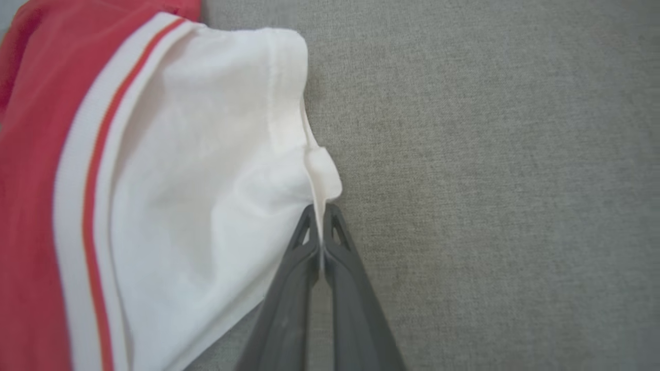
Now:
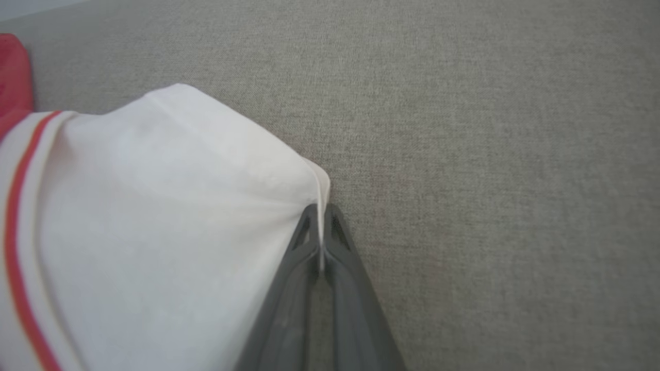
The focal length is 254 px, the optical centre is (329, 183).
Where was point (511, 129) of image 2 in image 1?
[367, 33]
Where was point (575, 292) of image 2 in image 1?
[402, 113]
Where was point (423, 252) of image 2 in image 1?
[309, 111]
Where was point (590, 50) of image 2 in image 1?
out of view
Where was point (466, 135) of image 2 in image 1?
[337, 42]
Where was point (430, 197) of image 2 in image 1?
[314, 81]
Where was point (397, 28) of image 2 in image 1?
out of view
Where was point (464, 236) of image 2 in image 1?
[335, 98]
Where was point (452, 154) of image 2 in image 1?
[328, 54]
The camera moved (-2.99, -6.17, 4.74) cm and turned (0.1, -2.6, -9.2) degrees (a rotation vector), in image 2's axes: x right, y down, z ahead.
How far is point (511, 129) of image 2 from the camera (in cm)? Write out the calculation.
In image 1: (367, 33)
Lens distortion: small
Without the rotation = (367, 33) rotated by (-0.1, 2.6, 9.2) degrees = (403, 41)
Disparity in x = 403 − 511 = -108 px
Pixels from centre = 403 − 329 = 74 px
Depth = (focal length × move right − pixels from centre × move ahead) ÷ disparity = (254 × (-2.99) − 74 × 4.74) ÷ (-108) = (-759.46 − 350.76) ÷ (-108) = -1110.22 ÷ (-108) = 10.3 cm
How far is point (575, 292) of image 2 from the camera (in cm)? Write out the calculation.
In image 1: (402, 113)
Lens distortion: too large to triangulate
Estimated depth ≈ 7.5 cm
